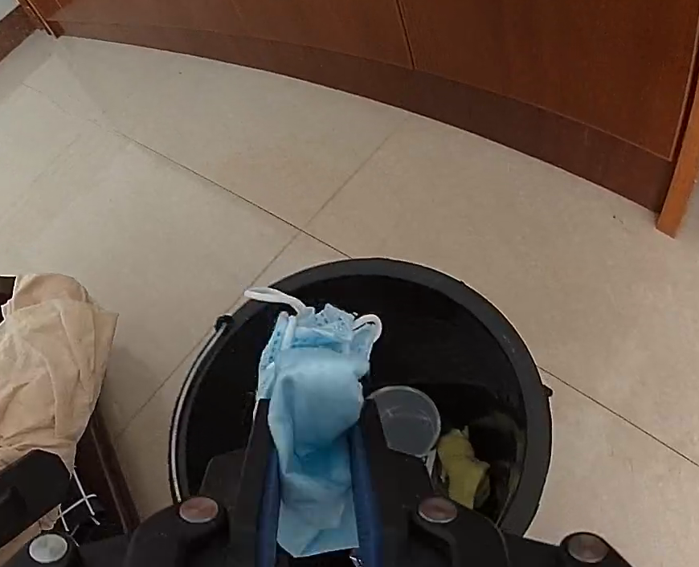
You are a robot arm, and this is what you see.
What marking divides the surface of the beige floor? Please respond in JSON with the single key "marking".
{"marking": "thin straight lines between tiles"}
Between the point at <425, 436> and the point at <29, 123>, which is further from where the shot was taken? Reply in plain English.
The point at <29, 123> is deeper.
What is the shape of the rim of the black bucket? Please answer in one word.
Round
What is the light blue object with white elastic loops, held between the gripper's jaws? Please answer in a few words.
A disposable face mask
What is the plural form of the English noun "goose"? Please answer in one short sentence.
The plural form of "goose" is "geese".
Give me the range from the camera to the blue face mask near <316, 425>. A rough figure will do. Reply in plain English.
I'd say 11 cm.
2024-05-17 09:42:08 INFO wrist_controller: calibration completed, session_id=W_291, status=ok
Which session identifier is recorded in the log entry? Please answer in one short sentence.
The recorded session identifier is W_291.
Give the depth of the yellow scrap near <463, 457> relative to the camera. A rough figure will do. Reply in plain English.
I'd say 44 cm.
